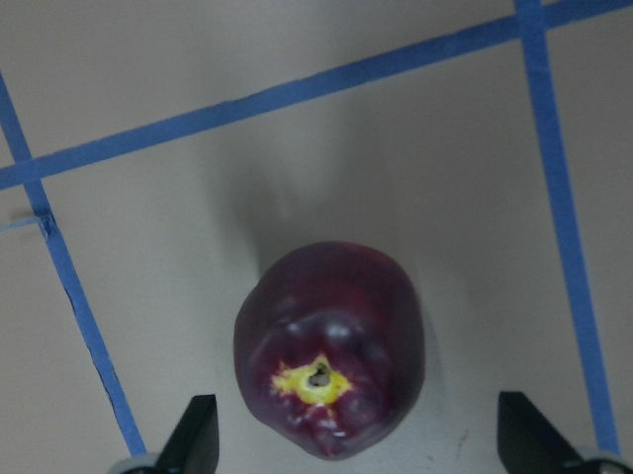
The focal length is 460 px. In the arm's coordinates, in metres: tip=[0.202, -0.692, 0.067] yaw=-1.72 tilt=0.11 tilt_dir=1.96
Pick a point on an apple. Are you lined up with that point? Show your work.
Apple: pixel (332, 352)
Where the gripper would land: (354, 401)
Offset right in the picture ≈ -0.008 m
Offset up in the picture ≈ 0.018 m
Picture right, in the arm's axes = (cos(yaw), sin(yaw)) = (cos(-1.72), sin(-1.72)) = (-0.149, -0.989)
Picture up, in the arm's axes = (-sin(yaw), cos(yaw)) = (0.989, -0.149)
Move = offset right · picture right + offset up · picture up = -0.008 · (-0.149, -0.989) + 0.018 · (0.989, -0.149) = (0.019, 0.005) m
Target = tip + move = (0.202, -0.692) + (0.019, 0.005) = (0.221, -0.687) m
Length of the move = √(0.019² + 0.005²) = 0.01965 m
Lined up (within 0.02 m)? 0.01965 < 0.02, so yes
